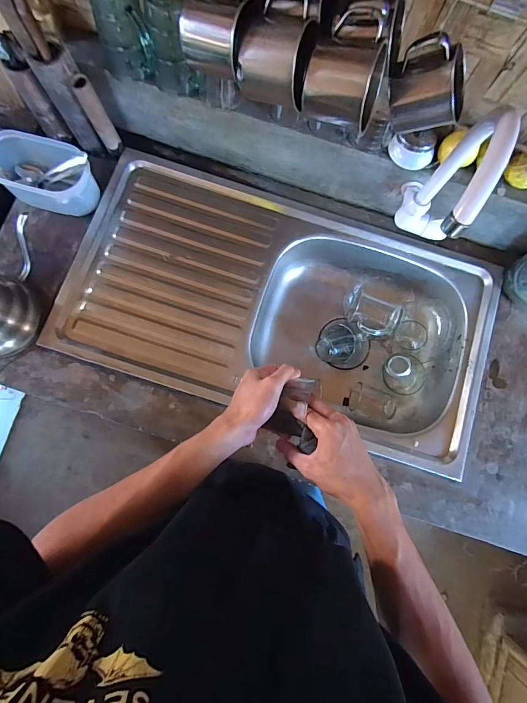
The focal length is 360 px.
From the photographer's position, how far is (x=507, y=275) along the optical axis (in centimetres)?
67.5

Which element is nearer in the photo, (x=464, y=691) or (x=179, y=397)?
(x=464, y=691)

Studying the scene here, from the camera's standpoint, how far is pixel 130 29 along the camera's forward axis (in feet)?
1.72

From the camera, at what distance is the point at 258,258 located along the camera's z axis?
26.55 inches

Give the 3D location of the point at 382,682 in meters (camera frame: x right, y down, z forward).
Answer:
(0.105, 0.291, 0.321)

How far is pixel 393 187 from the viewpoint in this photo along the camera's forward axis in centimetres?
64.1

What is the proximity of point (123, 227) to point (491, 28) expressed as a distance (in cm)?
61.6

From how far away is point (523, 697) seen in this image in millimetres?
1189

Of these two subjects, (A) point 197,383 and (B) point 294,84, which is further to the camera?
(A) point 197,383

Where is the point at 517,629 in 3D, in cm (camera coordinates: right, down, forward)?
(89.0, 97.1, 127.9)

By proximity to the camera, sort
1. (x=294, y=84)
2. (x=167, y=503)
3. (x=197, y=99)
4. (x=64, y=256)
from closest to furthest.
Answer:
(x=294, y=84)
(x=167, y=503)
(x=197, y=99)
(x=64, y=256)

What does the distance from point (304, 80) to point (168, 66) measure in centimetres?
33.9

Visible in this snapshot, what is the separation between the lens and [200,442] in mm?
420

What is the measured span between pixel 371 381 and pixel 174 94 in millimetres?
634

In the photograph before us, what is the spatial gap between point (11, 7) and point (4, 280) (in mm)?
358

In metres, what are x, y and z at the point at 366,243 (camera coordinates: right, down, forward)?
(0.197, -0.207, 0.702)

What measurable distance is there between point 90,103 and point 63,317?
1.143 ft

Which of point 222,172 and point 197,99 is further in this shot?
point 222,172

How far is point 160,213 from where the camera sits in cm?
68.9

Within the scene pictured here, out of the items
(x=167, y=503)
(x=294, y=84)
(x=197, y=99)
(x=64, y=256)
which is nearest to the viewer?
(x=294, y=84)

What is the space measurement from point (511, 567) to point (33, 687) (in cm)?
181.3

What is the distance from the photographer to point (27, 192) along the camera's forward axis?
633 mm

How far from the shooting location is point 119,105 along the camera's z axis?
0.66 m
